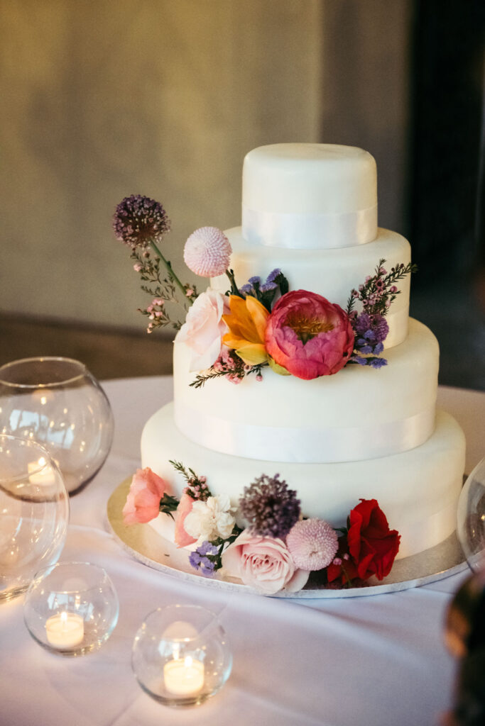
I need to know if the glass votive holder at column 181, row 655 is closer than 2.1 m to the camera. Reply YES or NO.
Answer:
YES
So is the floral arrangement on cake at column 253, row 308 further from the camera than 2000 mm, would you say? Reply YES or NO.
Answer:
NO
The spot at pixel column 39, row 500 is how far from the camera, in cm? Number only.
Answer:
126.6
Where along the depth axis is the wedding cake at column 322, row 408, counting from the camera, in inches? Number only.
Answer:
52.9
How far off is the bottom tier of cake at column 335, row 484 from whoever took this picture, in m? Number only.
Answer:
1.345
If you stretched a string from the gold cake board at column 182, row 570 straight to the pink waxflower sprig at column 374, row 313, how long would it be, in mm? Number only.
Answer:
350
